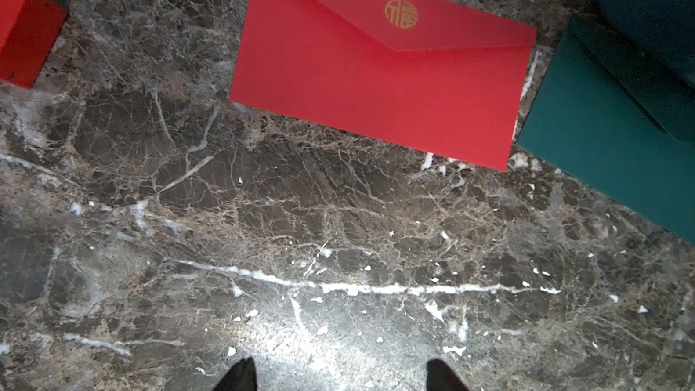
[request] If the red envelope at (369, 58) rolls and bumps the small red block at (5, 29), does the small red block at (5, 29) get pushed left or right as the camera sees it?
[reply] left
[request] If a cover slid in from the right edge of the image, would the red envelope at (369, 58) be hidden before or after the green envelope at (627, 129)?
[reply] after
[request] If a cloth is pulled across the picture starting from the left edge, which gets covered first: the small red block at (5, 29) or the green envelope at (627, 129)?
[reply] the small red block
